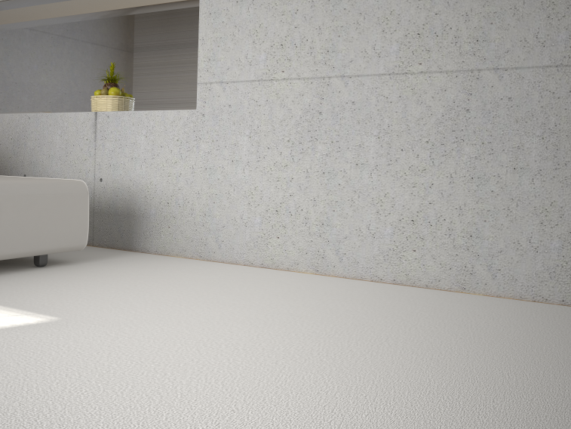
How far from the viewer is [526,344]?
103 inches

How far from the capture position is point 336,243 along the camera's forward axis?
158 inches

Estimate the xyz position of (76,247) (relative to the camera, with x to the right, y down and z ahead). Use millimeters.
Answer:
(-1289, 203, 4082)

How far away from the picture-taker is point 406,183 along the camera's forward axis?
3767mm

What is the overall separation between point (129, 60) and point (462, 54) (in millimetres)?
7360

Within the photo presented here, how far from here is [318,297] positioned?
11.0 feet

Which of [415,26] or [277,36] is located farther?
[277,36]

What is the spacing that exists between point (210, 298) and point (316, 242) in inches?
40.5

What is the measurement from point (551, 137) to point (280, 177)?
1571 millimetres

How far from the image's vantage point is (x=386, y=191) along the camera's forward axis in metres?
3.83

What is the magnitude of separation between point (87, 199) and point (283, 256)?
4.18 ft

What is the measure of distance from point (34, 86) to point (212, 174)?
16.8 ft

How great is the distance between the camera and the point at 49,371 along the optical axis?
205cm

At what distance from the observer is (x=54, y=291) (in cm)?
327

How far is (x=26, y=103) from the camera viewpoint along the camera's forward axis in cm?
839

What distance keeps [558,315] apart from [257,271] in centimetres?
171

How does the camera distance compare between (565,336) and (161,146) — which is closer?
(565,336)

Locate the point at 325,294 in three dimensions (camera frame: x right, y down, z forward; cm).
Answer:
(20, 40, 345)

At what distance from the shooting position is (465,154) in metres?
3.60

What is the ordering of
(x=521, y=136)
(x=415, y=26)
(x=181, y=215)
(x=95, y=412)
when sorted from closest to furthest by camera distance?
1. (x=95, y=412)
2. (x=521, y=136)
3. (x=415, y=26)
4. (x=181, y=215)

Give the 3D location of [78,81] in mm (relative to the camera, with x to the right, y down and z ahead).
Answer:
(-2899, -1858, 9113)

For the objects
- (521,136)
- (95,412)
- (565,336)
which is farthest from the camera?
(521,136)

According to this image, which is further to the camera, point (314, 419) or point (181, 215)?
point (181, 215)
